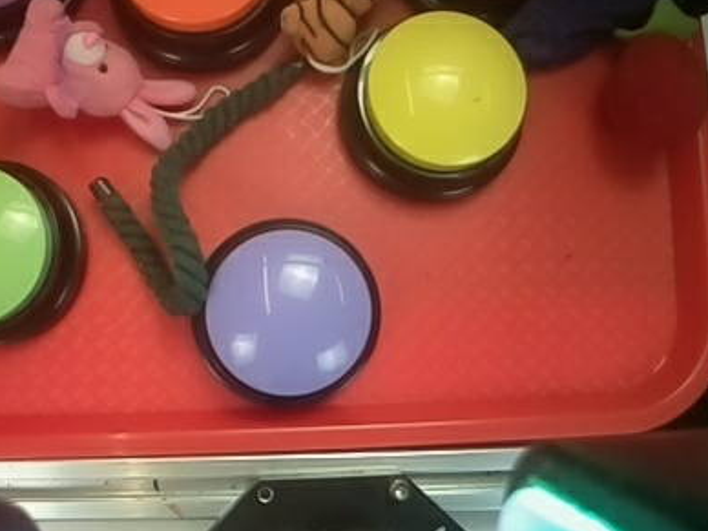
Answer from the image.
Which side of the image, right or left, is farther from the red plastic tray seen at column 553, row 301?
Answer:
left
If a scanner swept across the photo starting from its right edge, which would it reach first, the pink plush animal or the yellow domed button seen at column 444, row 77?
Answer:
the yellow domed button
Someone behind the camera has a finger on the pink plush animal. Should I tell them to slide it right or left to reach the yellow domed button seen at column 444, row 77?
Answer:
right
